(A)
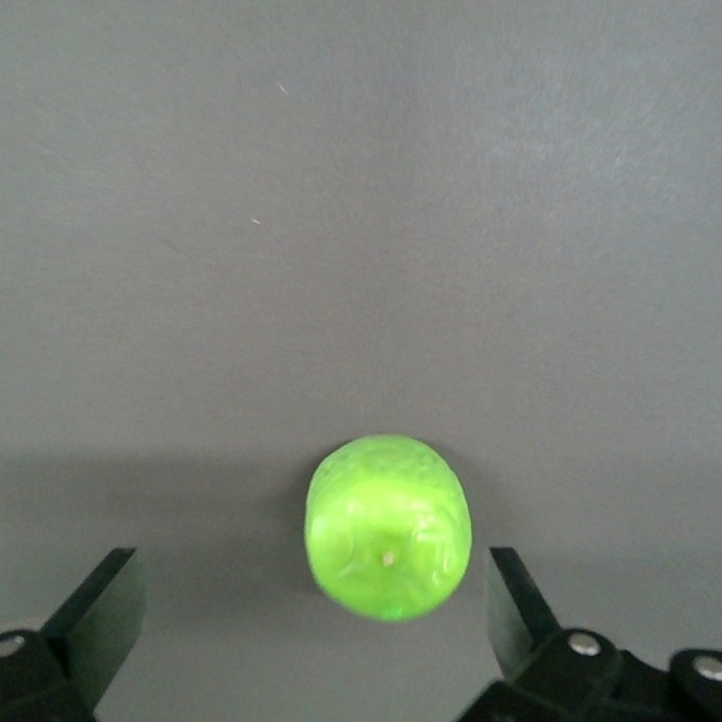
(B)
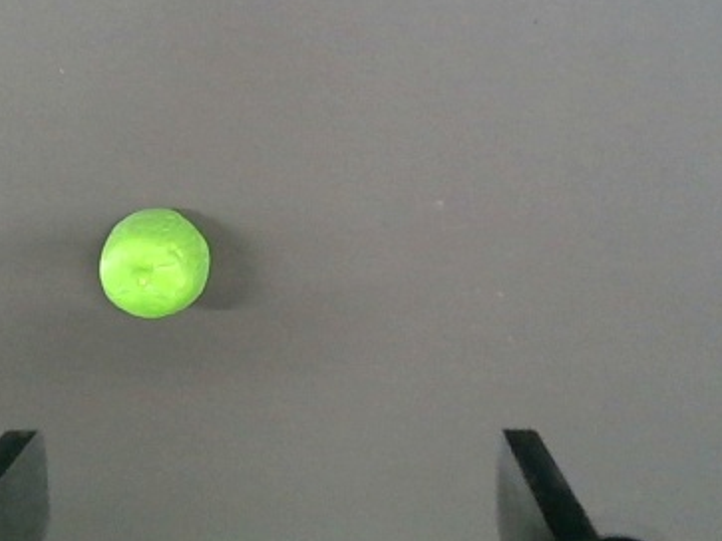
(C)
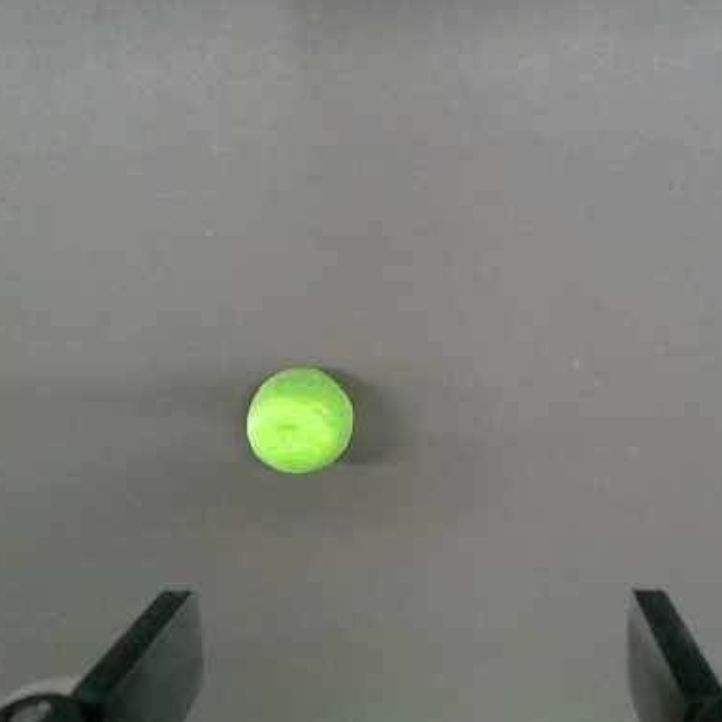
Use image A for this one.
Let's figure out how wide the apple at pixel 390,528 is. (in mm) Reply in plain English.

Roughly 69 mm.

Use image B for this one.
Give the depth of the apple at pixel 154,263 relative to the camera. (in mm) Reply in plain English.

518 mm from the camera.

